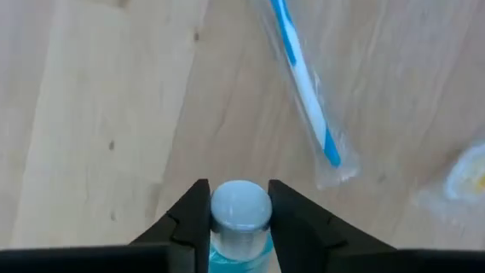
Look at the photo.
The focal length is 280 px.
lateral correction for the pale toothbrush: Right.
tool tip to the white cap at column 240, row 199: 1.6 cm.
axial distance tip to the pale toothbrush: 6.8 cm.
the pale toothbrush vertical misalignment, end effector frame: Up: 5.4 cm.
